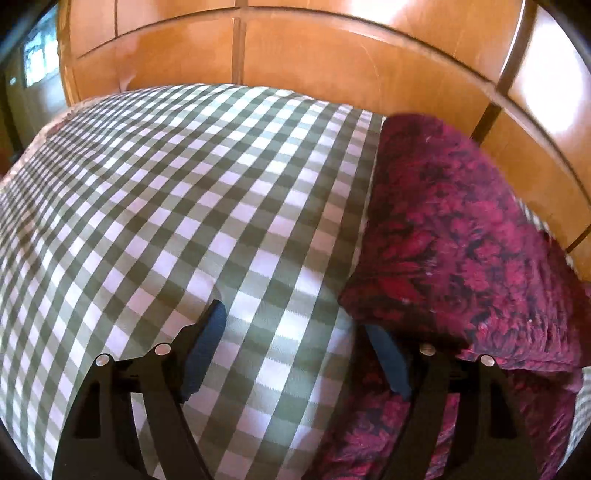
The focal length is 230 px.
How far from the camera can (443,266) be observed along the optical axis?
79 mm

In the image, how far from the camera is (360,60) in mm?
222

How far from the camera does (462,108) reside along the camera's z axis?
0.217 meters

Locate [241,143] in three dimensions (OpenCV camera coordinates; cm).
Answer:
(-5.4, -10.1, 20.2)

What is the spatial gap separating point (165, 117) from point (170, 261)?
0.214m

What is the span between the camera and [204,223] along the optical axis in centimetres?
15.4

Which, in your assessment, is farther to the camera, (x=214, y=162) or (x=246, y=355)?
(x=214, y=162)

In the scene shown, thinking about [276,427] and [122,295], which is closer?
[276,427]

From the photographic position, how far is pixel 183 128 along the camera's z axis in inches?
8.32

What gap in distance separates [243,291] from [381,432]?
10.7cm

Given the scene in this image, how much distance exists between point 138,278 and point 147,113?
25.6cm

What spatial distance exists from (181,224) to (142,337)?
0.085m

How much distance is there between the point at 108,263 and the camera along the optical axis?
0.125 meters

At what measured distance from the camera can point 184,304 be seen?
0.399 feet

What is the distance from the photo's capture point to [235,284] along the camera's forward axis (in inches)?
5.21

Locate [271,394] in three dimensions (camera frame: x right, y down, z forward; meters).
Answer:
(-0.013, 0.076, 0.099)

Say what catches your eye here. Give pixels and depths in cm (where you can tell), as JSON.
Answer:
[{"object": "glossy wooden panelled wall", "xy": [332, 55], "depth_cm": 22.8}, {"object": "shirt", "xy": [462, 240]}]
